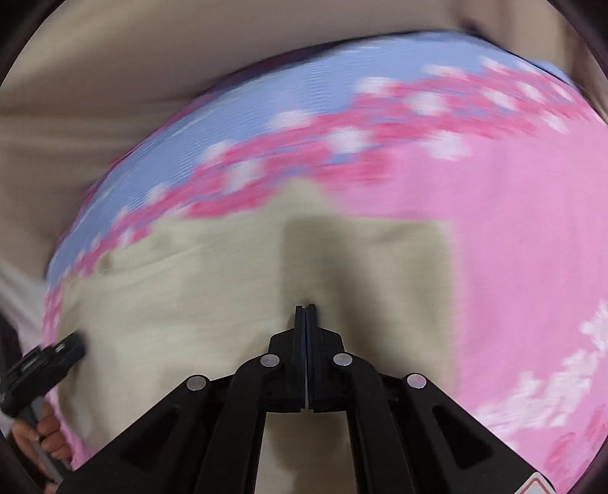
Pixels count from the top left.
- How far does the point at (x=263, y=101) lie from the point of view of this shot (cm)? Answer in JSON.
- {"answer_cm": 25.0}
- The point at (x=219, y=157) — depth (cm)? Answer in JSON.
- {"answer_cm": 23.3}
- Could you work out the distance between the point at (x=436, y=232) and the point at (x=431, y=301) (cm)? Answer in JSON.
- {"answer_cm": 4.6}
- What's the distance to the point at (x=436, y=232) from the camera position (cm)? Answer in JSON.
- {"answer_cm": 13.9}
- Depth estimate for the point at (x=496, y=291), please. [cm] Answer in JSON.
- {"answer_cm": 11.3}
- What is the distance between the camera and the point at (x=232, y=209) (cm)? Answer in JSON.
- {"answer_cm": 20.1}
- Find the depth of the point at (x=362, y=121). [cm] Answer in JSON.
- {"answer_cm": 19.6}
